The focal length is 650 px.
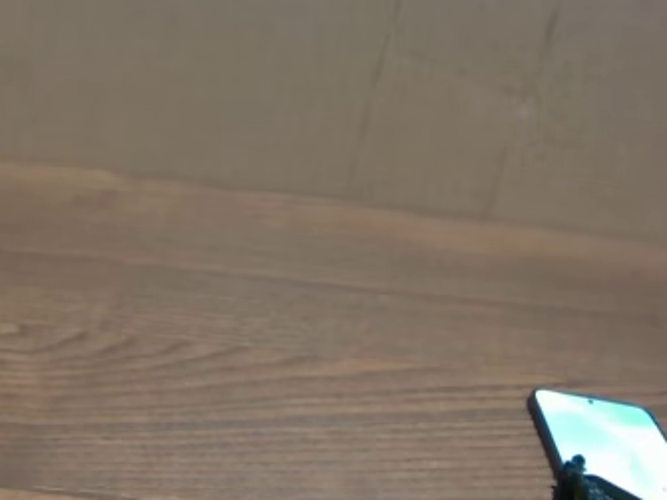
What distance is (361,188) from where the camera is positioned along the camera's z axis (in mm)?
648

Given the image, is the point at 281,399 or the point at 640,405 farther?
the point at 640,405

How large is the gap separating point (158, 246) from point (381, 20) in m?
0.279

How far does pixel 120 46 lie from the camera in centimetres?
55.0

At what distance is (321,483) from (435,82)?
0.411m

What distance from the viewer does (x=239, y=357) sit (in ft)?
1.279

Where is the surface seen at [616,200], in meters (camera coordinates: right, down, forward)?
(0.285, -0.050, 0.702)

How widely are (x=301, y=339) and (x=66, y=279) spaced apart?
0.539 ft

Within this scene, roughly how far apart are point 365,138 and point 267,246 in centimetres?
16.4

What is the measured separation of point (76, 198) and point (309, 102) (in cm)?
22.7

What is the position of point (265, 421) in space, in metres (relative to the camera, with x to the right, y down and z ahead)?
(-0.037, 0.093, 0.347)

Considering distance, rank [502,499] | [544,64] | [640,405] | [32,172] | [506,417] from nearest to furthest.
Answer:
[502,499] → [506,417] → [640,405] → [32,172] → [544,64]

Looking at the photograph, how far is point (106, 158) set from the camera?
59.0cm

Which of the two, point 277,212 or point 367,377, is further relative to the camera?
point 277,212

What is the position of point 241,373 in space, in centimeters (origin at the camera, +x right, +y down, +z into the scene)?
(-5.5, 7.3, 37.7)

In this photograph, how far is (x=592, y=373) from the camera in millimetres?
466

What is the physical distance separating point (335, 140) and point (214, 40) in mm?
144

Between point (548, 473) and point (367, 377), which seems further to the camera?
point (367, 377)

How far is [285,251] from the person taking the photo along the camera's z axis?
1.727ft

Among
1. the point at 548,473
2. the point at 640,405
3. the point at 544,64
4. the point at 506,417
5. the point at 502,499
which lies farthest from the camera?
the point at 544,64

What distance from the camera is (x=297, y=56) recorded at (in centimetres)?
58.2

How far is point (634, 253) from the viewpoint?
68.4 cm

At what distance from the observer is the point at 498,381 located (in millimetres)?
432
